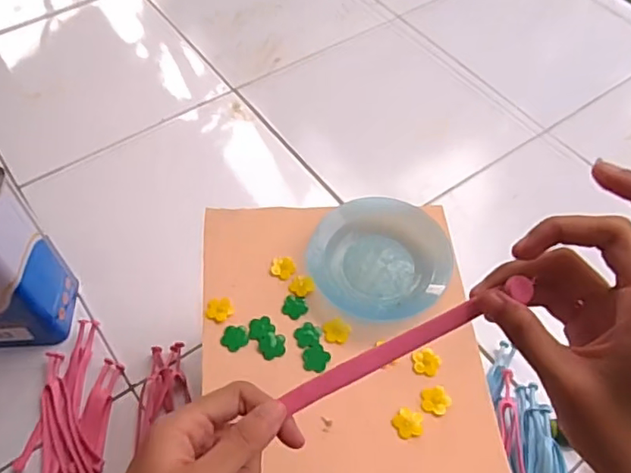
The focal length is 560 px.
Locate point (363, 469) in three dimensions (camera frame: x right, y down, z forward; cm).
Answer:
(3.7, 17.7, 42.5)

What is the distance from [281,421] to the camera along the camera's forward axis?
0.874ft

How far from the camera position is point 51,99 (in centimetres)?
95.2

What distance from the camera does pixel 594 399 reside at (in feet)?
0.746

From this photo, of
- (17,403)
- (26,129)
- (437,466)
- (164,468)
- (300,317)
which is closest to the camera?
(164,468)

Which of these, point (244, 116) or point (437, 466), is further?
point (244, 116)

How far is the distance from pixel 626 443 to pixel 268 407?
0.501 ft

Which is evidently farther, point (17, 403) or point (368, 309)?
point (17, 403)

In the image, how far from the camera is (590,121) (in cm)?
97.3

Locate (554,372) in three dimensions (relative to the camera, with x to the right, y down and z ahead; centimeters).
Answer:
(10.1, 5.8, 23.7)

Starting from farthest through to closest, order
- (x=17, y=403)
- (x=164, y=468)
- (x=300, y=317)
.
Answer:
(x=17, y=403)
(x=300, y=317)
(x=164, y=468)

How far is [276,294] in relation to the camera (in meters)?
0.511

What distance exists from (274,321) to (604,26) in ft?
3.431

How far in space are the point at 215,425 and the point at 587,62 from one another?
48.05 inches

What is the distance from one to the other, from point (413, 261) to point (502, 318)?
0.251 m

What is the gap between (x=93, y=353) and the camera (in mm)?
730

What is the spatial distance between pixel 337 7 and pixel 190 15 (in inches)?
11.50

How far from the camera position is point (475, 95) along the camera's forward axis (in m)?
1.049

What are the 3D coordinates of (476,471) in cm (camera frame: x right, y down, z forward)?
(12.2, 17.9, 42.4)

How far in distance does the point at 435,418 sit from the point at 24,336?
1.691 ft

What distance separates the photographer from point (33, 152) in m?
0.892

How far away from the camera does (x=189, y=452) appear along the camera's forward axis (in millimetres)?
250

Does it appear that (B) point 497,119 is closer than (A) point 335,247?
No
